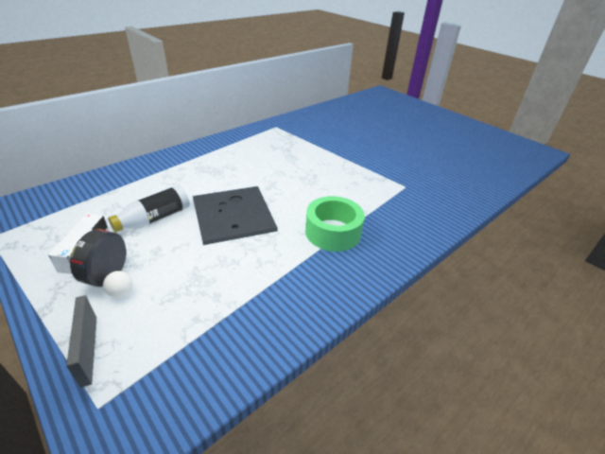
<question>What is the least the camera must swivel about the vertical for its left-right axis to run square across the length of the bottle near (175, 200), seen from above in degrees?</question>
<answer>45</answer>
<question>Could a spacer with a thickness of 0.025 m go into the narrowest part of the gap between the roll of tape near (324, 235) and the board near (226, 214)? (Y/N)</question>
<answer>Y</answer>
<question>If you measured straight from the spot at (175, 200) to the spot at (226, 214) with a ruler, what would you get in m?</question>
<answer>0.098</answer>
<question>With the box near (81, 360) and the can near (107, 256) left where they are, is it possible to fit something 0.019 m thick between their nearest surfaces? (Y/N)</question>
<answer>Y</answer>
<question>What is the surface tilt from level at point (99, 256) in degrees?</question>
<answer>90</answer>
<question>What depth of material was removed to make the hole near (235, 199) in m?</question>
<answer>0.004</answer>
